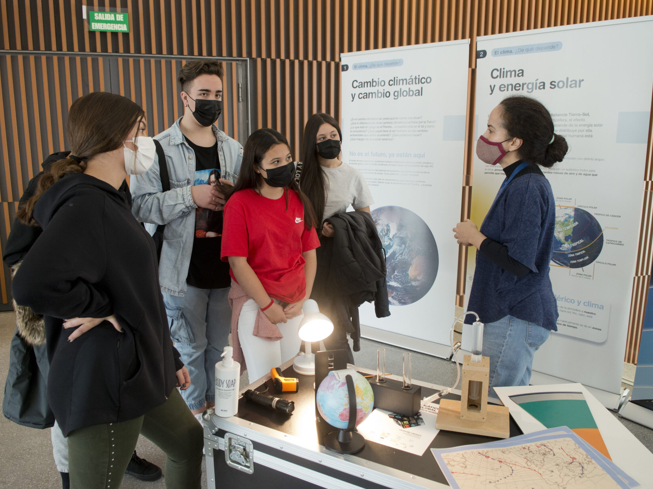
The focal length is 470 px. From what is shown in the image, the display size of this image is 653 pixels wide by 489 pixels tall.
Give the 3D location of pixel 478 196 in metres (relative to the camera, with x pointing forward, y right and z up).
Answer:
(3.40, 1.11, 0.35)

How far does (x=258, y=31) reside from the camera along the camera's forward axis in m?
5.18

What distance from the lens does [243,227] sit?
2.10 metres

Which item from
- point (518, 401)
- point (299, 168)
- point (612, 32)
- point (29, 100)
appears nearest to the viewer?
point (518, 401)

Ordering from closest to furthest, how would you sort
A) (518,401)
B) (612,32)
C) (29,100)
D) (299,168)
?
(518,401), (299,168), (612,32), (29,100)

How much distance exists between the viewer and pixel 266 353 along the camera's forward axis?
2.14 m

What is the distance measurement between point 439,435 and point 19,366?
4.79 feet

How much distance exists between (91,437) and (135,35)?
4681 mm

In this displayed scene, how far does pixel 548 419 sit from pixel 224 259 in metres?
1.54

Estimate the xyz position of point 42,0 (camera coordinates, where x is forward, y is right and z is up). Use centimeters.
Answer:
(462, -281, 241)

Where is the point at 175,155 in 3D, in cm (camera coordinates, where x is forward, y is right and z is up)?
(225, -73, 43)

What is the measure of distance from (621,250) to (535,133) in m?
1.45

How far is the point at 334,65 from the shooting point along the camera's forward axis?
544 centimetres

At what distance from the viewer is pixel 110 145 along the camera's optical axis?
136 cm

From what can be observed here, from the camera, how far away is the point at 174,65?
16.5 feet

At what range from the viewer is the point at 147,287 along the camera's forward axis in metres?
1.39

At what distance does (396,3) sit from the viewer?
5.31 m

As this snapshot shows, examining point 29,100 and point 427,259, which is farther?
point 29,100

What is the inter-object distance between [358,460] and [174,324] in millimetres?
1393

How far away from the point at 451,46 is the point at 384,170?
103 cm

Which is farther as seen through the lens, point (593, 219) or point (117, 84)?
point (117, 84)

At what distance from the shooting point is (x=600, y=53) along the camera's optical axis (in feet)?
9.33
